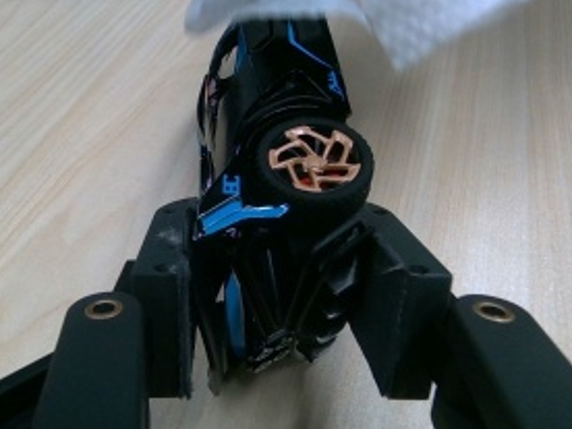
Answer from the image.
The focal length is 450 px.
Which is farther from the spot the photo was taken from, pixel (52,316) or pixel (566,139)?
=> Pixel (566,139).
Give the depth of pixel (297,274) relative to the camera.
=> Around 3.2 inches.
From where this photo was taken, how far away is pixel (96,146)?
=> Around 6.9 inches.
